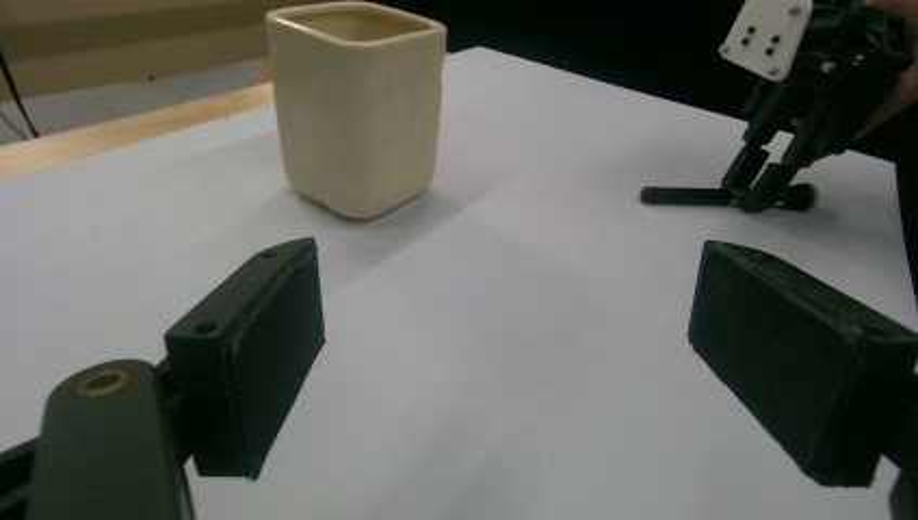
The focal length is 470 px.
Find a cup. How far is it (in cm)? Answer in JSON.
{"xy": [358, 50], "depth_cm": 23.0}
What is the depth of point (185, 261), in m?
0.254
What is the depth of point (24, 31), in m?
1.770
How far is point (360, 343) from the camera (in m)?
0.221
